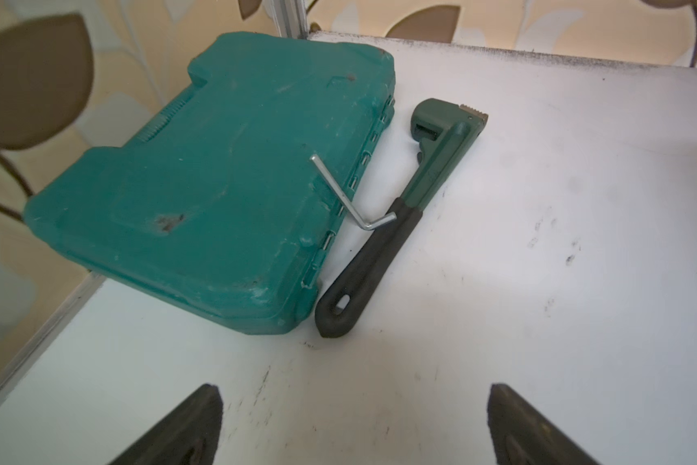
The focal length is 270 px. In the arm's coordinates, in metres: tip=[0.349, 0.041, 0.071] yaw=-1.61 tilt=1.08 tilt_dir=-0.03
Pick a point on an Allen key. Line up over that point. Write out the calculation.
Allen key: pixel (341, 194)
Spot straight below the gripper: (356, 414)
Gap right in the image ≈ -0.008 m
Gap up in the image ≈ 0.110 m
Image right, in the arm's axes = (cos(yaw), sin(yaw)) = (cos(-1.61), sin(-1.61)) = (-0.039, -0.999)
Image up, in the arm's axes = (-sin(yaw), cos(yaw)) = (0.999, -0.039)
Move = gap right × image right + gap up × image up = -0.008 × (-0.039, -0.999) + 0.110 × (0.999, -0.039) = (0.110, 0.004) m
Goal = tip + move = (0.349, 0.041) + (0.110, 0.004) = (0.459, 0.045) m
Distance to move = √(0.110² + 0.004²) = 0.110 m
Lined up before moving (within 0.02 m)? 0.110 ≥ 0.02, so no
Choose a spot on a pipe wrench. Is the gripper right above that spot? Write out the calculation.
Pipe wrench: pixel (429, 169)
Spot straight below the gripper: (356, 414)
Gap right in the image ≈ 0.061 m
Gap up in the image ≈ 0.157 m
Image right, in the arm's axes = (cos(yaw), sin(yaw)) = (cos(-1.61), sin(-1.61)) = (-0.039, -0.999)
Image up, in the arm's axes = (-sin(yaw), cos(yaw)) = (0.999, -0.039)
Move = gap right × image right + gap up × image up = 0.061 × (-0.039, -0.999) + 0.157 × (0.999, -0.039) = (0.154, -0.067) m
Goal = tip + move = (0.349, 0.041) + (0.154, -0.067) = (0.503, -0.026) m
Distance to move = √(0.154² + (-0.067)²) = 0.168 m
Lined up (within 0.02 m)? 0.168 ≥ 0.02, so no
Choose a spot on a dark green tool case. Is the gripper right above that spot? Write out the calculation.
Dark green tool case: pixel (217, 191)
Spot straight below the gripper: (356, 414)
Gap right in the image ≈ -0.082 m
Gap up in the image ≈ 0.106 m
Image right, in the arm's axes = (cos(yaw), sin(yaw)) = (cos(-1.61), sin(-1.61)) = (-0.039, -0.999)
Image up, in the arm's axes = (-sin(yaw), cos(yaw)) = (0.999, -0.039)
Move = gap right × image right + gap up × image up = -0.082 × (-0.039, -0.999) + 0.106 × (0.999, -0.039) = (0.109, 0.078) m
Goal = tip + move = (0.349, 0.041) + (0.109, 0.078) = (0.458, 0.119) m
Distance to move = √(0.109² + 0.078²) = 0.134 m
Lined up (within 0.02 m)? 0.134 ≥ 0.02, so no
